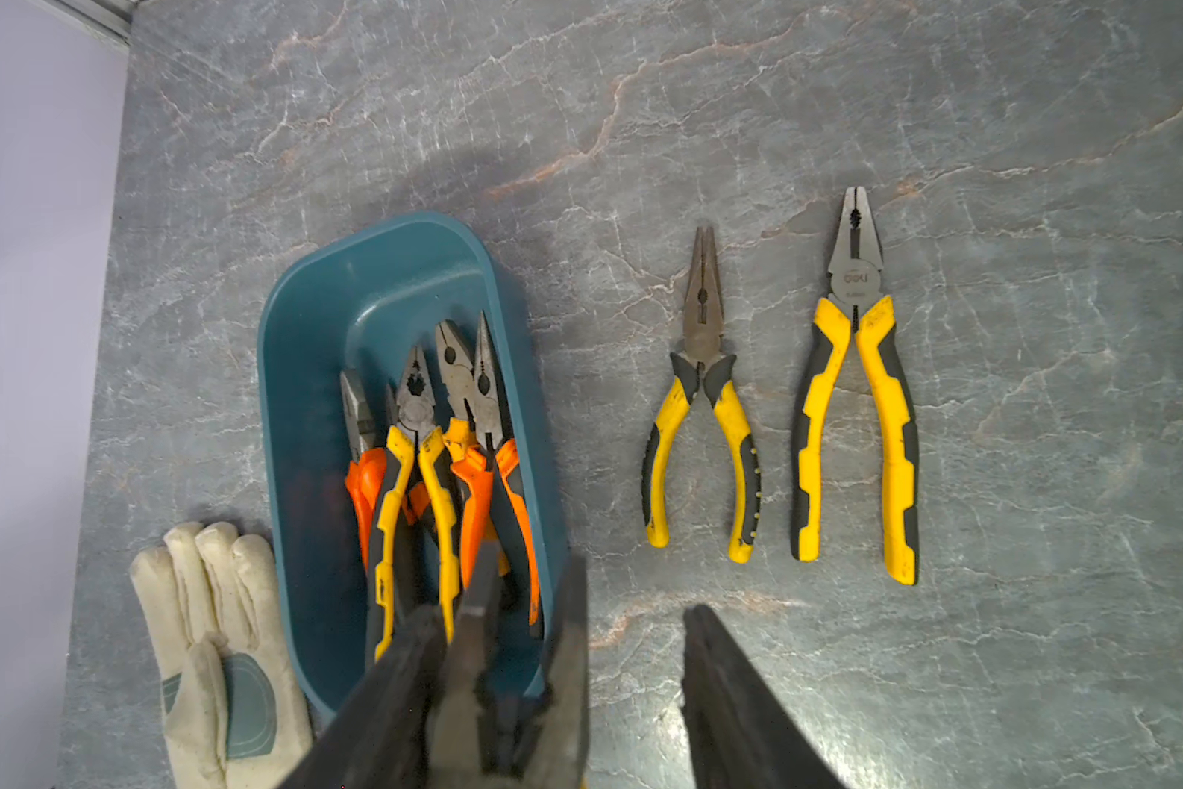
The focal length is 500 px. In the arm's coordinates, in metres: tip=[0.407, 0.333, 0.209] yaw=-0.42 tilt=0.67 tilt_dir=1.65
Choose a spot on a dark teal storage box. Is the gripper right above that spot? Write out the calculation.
Dark teal storage box: pixel (334, 289)
Where the gripper would land: (560, 640)
Offset right in the picture: about -0.212 m
Offset up in the picture: about 0.112 m
Picture right, in the arm's axes = (cos(yaw), sin(yaw)) = (cos(-0.42), sin(-0.42)) = (0.913, -0.408)
Picture up, in the arm's axes = (-sin(yaw), cos(yaw)) = (0.408, 0.913)
Move = offset right * picture right + offset up * picture up = -0.212 * (0.913, -0.408) + 0.112 * (0.408, 0.913) = (-0.148, 0.189) m
New position = tip + move = (0.407, 0.333) + (-0.148, 0.189) = (0.259, 0.522) m
Distance to move = sqrt((-0.148)^2 + 0.189^2) = 0.240 m
Lined up (within 0.02 m)? 0.240 >= 0.02, so no
